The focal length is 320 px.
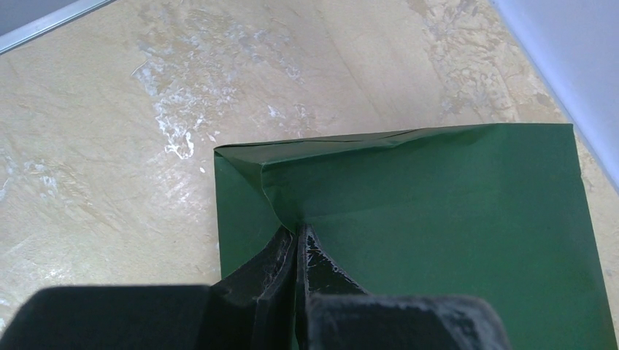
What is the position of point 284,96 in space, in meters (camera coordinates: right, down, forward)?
(-0.024, -0.066, 0.253)

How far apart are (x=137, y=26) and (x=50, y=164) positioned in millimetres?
114

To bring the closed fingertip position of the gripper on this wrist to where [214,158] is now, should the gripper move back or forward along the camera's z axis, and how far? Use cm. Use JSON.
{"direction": "forward", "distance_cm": 8.5}

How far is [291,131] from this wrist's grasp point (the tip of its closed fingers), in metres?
0.120

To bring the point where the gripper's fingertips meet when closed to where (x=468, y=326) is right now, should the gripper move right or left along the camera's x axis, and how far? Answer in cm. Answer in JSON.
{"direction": "right", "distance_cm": 2.3}

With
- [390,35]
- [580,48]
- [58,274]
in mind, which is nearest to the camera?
[58,274]

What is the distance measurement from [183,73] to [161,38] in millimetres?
30

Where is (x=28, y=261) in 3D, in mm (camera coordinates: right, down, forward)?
(-180, 52, 196)

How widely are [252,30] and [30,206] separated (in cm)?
19.8

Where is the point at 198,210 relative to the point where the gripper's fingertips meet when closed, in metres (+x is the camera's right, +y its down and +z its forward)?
(-0.076, -0.001, 0.078)

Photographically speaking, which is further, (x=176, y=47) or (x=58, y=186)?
(x=176, y=47)

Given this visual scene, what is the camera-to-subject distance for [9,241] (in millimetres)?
194

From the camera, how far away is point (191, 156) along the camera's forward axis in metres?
0.229

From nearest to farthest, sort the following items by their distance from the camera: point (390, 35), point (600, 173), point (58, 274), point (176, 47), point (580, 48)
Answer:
point (58, 274), point (176, 47), point (390, 35), point (580, 48), point (600, 173)

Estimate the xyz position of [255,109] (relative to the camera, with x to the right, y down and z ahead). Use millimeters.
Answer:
(-45, -54, 245)

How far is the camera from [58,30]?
215mm

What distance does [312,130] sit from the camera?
25.6 centimetres

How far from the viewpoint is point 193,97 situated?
234mm

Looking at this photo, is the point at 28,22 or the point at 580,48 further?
the point at 580,48

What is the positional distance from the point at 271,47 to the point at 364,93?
87 mm

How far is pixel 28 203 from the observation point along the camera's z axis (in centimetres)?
19.9

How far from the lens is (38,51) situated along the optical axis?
0.210 meters

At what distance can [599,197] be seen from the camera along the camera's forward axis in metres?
0.334

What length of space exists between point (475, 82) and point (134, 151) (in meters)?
0.307

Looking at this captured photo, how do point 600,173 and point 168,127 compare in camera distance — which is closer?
point 168,127

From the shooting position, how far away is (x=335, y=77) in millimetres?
266

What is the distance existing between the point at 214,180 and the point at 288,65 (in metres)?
0.110
